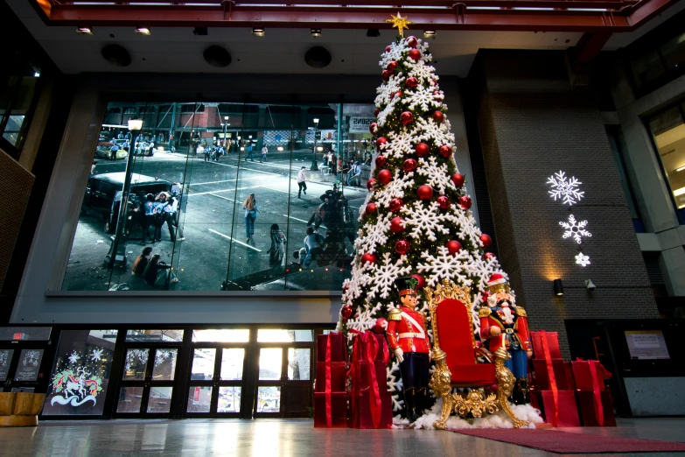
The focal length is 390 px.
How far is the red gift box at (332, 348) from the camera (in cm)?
392.6
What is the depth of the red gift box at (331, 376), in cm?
375.8
